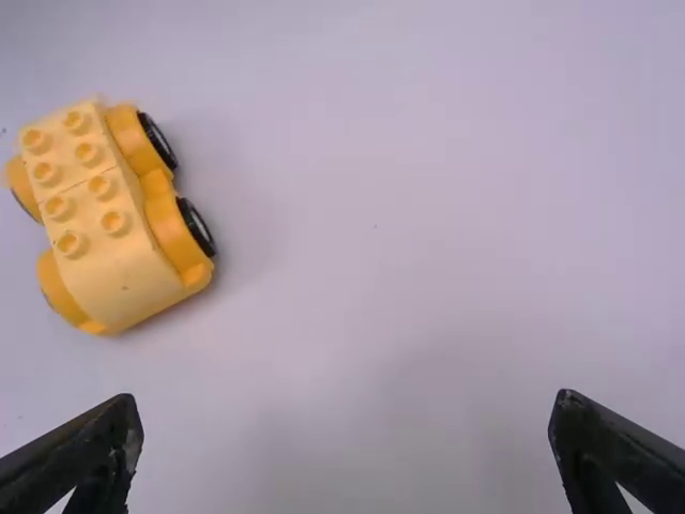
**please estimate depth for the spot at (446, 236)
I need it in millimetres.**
about 177 mm

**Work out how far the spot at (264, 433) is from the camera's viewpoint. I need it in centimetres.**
about 15.7 cm

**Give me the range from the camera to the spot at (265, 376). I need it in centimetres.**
about 16.4 cm

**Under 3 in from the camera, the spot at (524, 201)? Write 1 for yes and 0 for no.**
0

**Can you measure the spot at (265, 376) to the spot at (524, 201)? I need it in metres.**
about 0.130 m

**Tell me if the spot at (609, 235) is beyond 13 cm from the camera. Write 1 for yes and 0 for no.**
1

